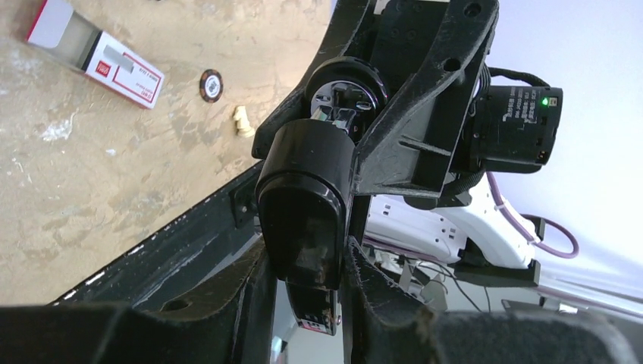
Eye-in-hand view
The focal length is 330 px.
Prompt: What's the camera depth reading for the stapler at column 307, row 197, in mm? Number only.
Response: 88

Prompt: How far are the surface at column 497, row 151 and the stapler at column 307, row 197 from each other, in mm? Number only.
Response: 202

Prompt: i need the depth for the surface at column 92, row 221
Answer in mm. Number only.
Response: 295

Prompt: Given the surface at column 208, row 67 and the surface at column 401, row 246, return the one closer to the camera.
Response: surface at column 208, row 67

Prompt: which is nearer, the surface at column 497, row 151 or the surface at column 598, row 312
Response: surface at column 497, row 151

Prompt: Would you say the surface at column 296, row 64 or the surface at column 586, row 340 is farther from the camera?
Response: surface at column 296, row 64

